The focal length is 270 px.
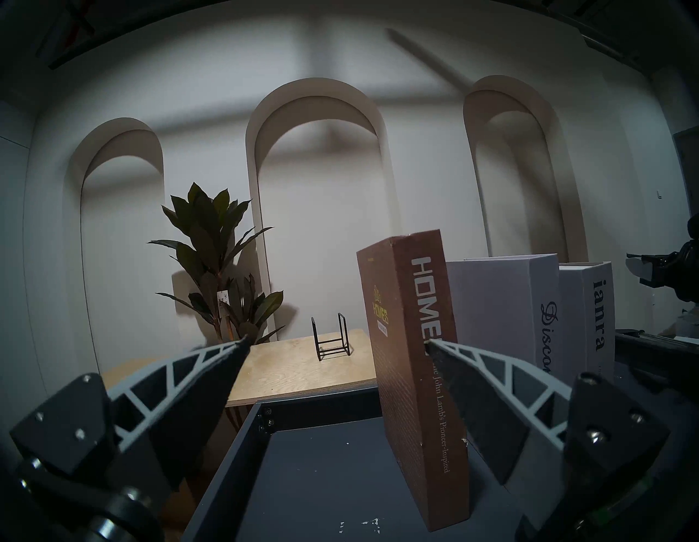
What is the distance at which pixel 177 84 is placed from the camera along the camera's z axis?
1.385m

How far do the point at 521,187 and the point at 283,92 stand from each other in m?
1.674

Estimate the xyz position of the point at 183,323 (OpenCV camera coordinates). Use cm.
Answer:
(-87.4, 29.2, 137.2)

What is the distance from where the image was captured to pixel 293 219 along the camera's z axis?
1.610m

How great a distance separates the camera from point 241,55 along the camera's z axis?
4.641 feet

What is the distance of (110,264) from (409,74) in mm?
2232

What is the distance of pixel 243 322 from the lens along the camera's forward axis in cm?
123.3

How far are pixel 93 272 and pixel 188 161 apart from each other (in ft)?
3.334

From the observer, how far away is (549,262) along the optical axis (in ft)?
0.611

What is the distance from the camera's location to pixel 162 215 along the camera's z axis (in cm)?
153.5

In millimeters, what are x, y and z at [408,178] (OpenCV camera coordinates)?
(359, -509, 1466)

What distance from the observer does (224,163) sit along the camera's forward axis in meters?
1.397

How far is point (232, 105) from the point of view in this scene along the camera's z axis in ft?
4.607

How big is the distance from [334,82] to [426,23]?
2.667 feet

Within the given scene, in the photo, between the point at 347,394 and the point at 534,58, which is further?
the point at 534,58

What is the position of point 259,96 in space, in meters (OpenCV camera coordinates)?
(-0.487, -0.991, 1.416)

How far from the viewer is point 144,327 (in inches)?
60.01

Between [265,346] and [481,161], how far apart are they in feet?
5.760

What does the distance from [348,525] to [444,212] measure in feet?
4.889

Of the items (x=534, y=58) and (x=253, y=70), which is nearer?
(x=253, y=70)

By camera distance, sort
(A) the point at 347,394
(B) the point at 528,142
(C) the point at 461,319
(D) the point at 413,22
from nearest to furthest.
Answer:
(C) the point at 461,319 < (A) the point at 347,394 < (D) the point at 413,22 < (B) the point at 528,142

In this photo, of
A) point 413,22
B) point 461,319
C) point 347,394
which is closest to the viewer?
point 461,319

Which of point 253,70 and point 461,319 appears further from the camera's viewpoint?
point 253,70
